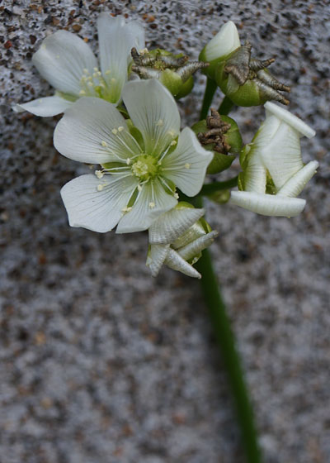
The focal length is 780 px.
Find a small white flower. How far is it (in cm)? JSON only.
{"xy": [143, 152], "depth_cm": 10.6}
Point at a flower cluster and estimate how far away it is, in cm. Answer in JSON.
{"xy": [155, 140], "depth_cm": 10.3}
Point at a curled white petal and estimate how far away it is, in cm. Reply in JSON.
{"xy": [117, 50], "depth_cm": 10.5}
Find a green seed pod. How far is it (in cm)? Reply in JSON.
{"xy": [221, 145], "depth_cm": 9.6}
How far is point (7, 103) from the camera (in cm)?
11.8
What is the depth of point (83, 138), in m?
0.10
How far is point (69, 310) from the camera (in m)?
0.13
